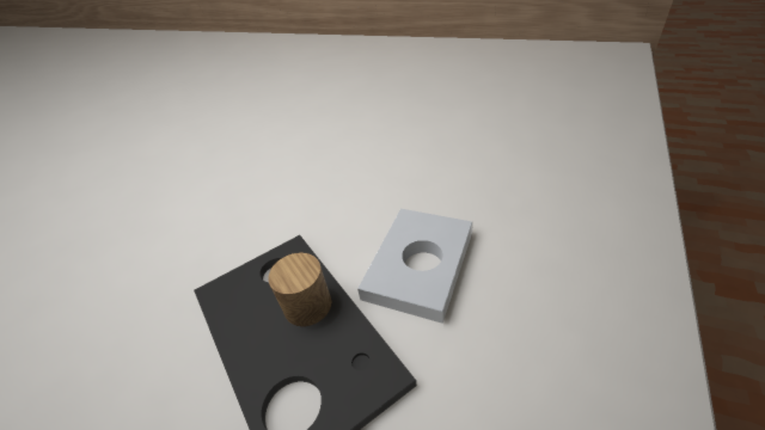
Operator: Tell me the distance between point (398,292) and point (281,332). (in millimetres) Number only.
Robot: 95
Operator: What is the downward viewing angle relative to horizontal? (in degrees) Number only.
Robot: 42
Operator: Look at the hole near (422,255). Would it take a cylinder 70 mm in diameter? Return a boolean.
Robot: false
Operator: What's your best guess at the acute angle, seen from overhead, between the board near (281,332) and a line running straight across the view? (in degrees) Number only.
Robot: 55
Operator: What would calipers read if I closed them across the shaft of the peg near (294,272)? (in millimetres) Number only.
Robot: 39
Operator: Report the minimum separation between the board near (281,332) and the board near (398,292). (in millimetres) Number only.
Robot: 7
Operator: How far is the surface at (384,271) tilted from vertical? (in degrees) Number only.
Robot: 90
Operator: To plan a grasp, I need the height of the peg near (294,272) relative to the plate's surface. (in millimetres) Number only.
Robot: 42
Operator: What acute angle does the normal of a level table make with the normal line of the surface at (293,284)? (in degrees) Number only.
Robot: 0
